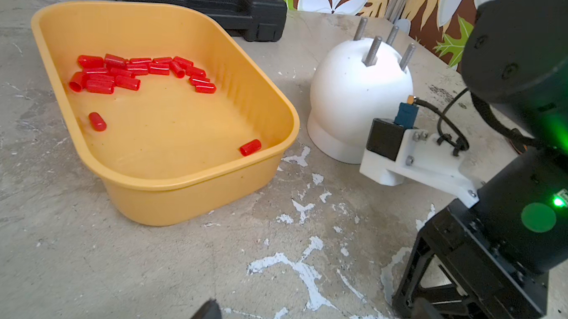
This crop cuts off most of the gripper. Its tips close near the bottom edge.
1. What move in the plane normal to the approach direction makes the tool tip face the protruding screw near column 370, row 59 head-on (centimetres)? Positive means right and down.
[5, -4]
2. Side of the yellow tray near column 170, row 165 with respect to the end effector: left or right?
left
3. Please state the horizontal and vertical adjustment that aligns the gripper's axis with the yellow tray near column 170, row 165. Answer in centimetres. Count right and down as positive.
[-14, 3]
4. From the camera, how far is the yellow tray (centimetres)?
26
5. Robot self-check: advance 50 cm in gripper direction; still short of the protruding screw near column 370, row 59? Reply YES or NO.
NO
